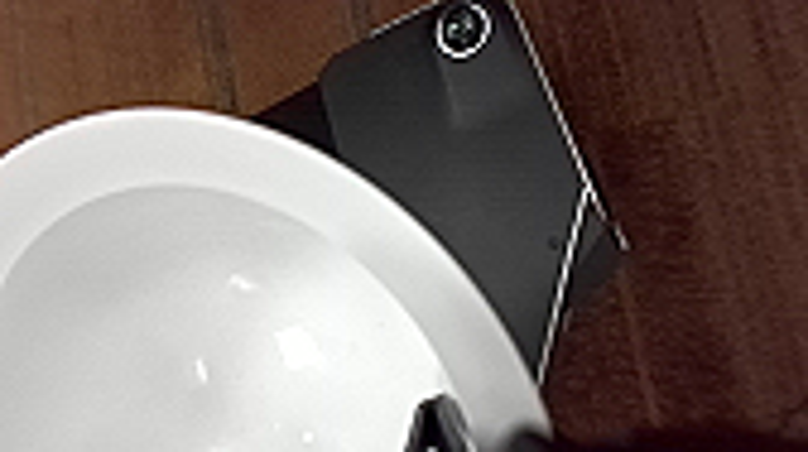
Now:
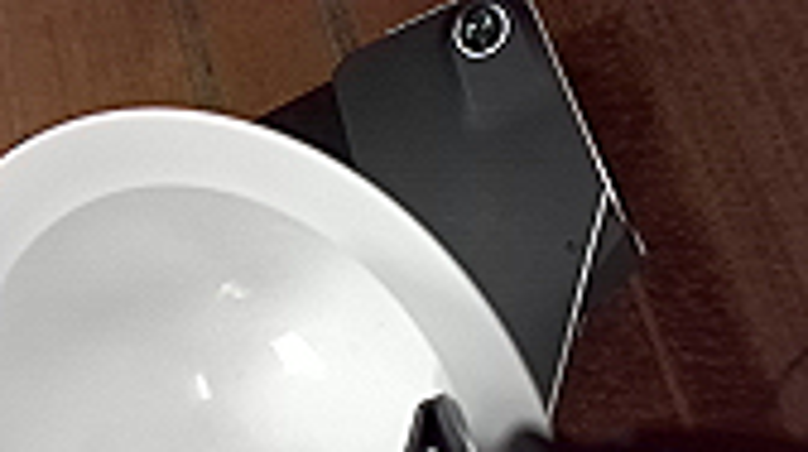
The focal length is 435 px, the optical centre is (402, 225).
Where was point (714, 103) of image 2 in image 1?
[755, 231]
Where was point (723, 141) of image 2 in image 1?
[759, 272]
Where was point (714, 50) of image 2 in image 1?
[763, 176]
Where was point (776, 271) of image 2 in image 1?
[794, 411]
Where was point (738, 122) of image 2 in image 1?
[777, 255]
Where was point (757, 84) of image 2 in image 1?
[803, 219]
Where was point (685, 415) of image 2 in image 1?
out of view
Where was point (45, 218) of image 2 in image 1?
moved
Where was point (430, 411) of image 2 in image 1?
on the gripper
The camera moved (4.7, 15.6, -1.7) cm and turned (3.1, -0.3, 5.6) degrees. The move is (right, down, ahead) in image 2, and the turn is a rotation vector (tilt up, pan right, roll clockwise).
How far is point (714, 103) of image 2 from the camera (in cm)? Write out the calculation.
Match in image 1: (755, 231)
Lens distortion: small
Corrected for the turn = (755, 231) rotated by (-3.1, 0.3, -5.6) degrees = (759, 220)
Disparity in y = 220 - 103 = 117 px
Pixels from centre = 220 - 225 = -5 px
Depth = (focal length * move down - pixels from centre * move ahead) / disparity = (435 * 15.6 - (-5) * (-1.7)) / 117 = (6786 - 8.5) / 117 = 6777.5 / 117 = 57.9 cm
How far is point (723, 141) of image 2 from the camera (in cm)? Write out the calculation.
Match in image 1: (759, 272)
Lens distortion: small
Corrected for the turn = (759, 272) rotated by (-3.1, 0.3, -5.6) degrees = (769, 261)
Disparity in y = 261 - 141 = 120 px
Pixels from centre = 261 - 225 = 36 px
Depth = (focal length * move down - pixels from centre * move ahead) / disparity = (435 * 15.6 - 36 * (-1.7)) / 120 = (6786 - (-61.2)) / 120 = 6847.2 / 120 = 57.1 cm
